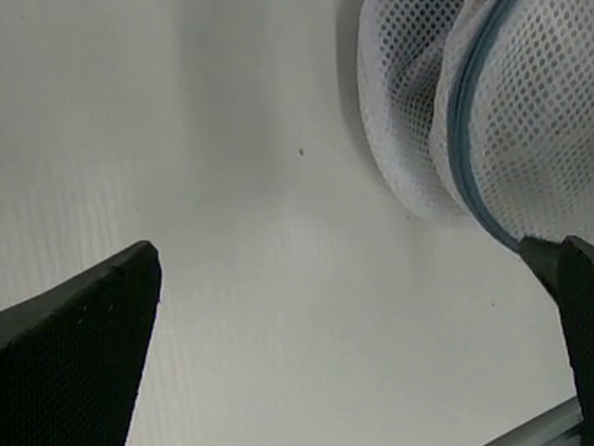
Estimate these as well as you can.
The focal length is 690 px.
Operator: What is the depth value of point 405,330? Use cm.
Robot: Approximately 40 cm.
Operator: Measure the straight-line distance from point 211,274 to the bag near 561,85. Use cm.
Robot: 18 cm or so.
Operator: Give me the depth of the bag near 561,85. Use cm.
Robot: Estimated at 28 cm.
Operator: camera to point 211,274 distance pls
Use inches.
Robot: About 13 in.
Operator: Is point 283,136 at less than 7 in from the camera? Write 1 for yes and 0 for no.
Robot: 0
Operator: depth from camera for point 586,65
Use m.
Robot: The camera is 0.28 m from point 586,65.
